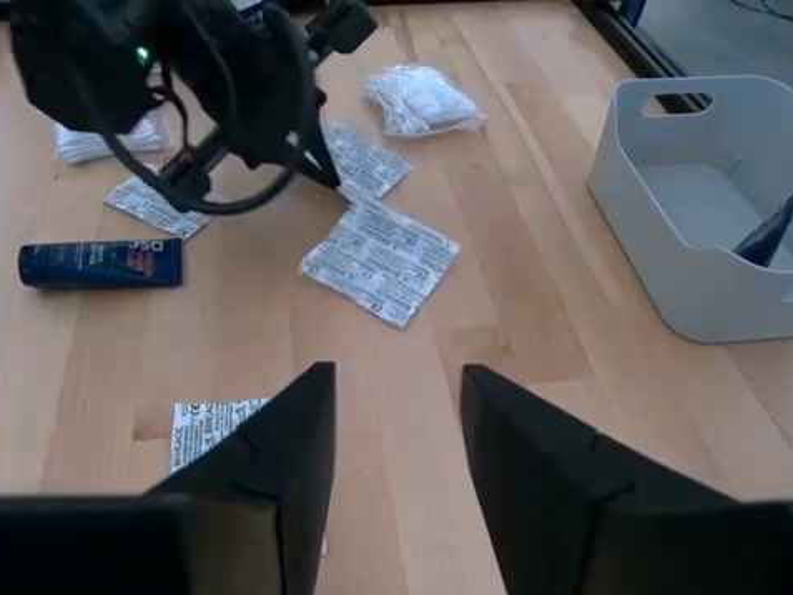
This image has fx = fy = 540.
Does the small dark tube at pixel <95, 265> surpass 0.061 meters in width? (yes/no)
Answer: No.
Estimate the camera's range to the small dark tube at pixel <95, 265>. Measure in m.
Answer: 0.36 meters.
